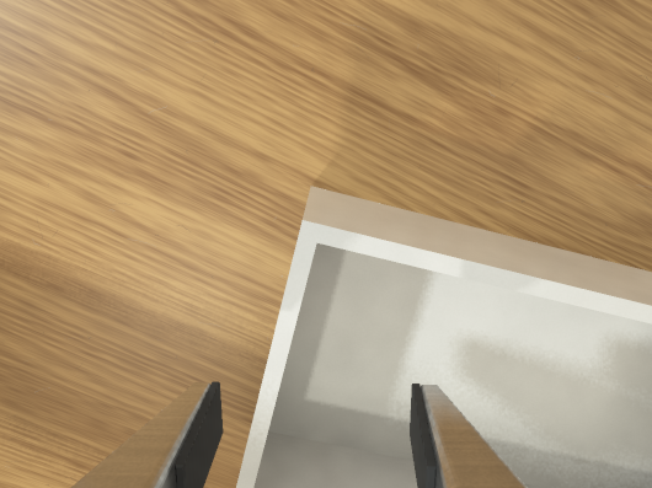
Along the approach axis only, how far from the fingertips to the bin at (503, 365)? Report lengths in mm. The bin at (503, 365): 100 millimetres.
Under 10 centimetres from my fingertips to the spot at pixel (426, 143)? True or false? false
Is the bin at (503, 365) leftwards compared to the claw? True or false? false
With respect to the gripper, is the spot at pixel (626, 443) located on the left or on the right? Right, no doubt.
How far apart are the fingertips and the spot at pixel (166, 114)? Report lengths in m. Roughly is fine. Estimated at 0.14 metres.
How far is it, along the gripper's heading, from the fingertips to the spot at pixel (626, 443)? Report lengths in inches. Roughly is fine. Around 4 inches forward.
